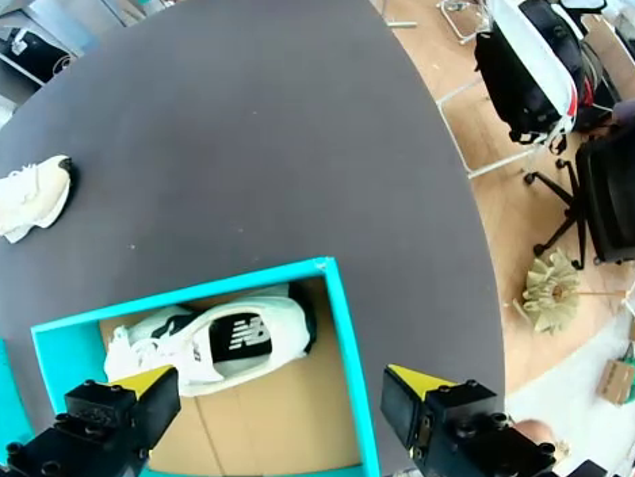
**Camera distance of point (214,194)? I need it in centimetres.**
roughly 36.8 cm

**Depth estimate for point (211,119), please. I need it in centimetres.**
roughly 38.4 cm

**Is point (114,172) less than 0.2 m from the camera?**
nope

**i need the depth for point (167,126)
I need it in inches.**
roughly 15.1 in

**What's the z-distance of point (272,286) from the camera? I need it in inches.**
roughly 12.7 in

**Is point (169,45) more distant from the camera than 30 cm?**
yep

